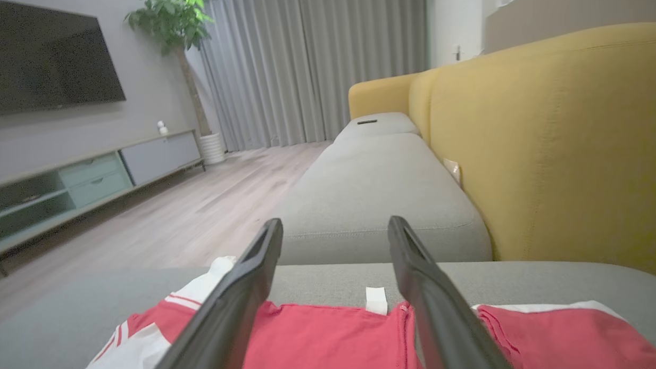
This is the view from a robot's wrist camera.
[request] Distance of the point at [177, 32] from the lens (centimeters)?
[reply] The camera is 302 centimetres from the point at [177, 32].
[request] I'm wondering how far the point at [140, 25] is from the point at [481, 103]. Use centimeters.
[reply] 353 centimetres
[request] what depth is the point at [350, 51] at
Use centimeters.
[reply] I'd estimate 349 centimetres.
